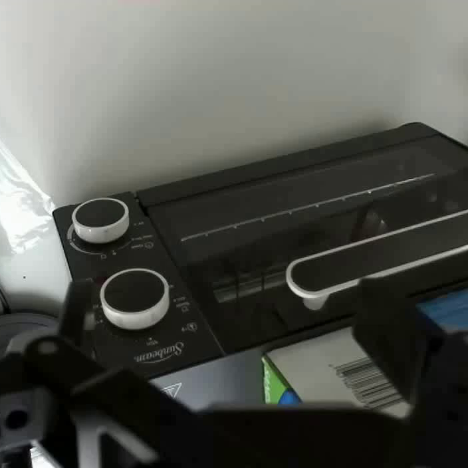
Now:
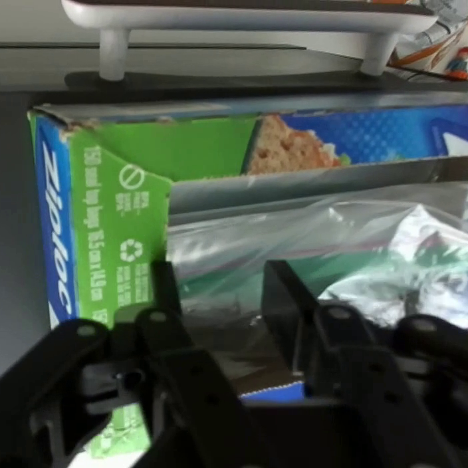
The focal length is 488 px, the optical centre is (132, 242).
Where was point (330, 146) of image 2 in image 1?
out of view
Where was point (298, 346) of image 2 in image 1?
on the gripper
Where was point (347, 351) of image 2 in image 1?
on the gripper
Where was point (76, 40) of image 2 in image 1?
[222, 158]
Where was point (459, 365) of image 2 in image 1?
on the gripper
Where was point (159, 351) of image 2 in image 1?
on the gripper
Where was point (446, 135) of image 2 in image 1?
out of view
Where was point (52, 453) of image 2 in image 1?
on the gripper
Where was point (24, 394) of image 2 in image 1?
on the gripper
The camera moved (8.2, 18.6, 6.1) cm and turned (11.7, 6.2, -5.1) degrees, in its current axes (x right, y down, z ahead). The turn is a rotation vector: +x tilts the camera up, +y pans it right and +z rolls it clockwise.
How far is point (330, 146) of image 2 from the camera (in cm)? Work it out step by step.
Same point in image 1: out of view, so can't triangulate
Depth: about 17.1 cm
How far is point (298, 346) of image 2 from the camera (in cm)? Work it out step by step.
Same point in image 1: it moves with the camera, so can't triangulate
Depth: about 14.2 cm
